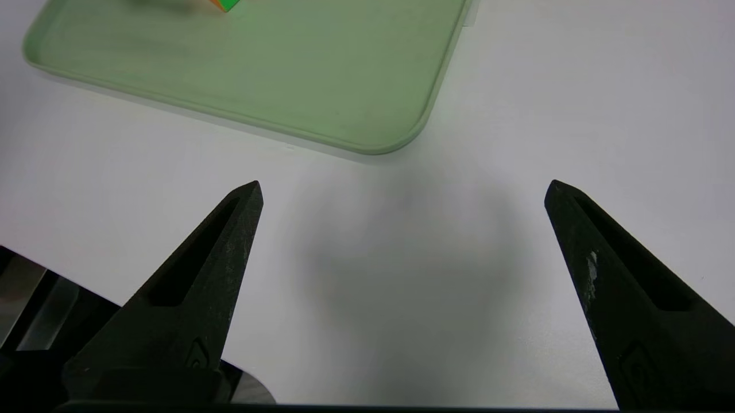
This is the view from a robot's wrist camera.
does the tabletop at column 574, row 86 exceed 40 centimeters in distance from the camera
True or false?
false

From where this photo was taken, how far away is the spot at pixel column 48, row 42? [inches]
About 13 inches.

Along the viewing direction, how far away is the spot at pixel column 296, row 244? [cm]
Depth: 23 centimeters.

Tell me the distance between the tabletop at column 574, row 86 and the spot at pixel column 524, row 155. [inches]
Around 2 inches.

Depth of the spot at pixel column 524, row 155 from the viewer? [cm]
Roughly 21 centimeters.

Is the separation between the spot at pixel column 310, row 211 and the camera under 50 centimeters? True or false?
true

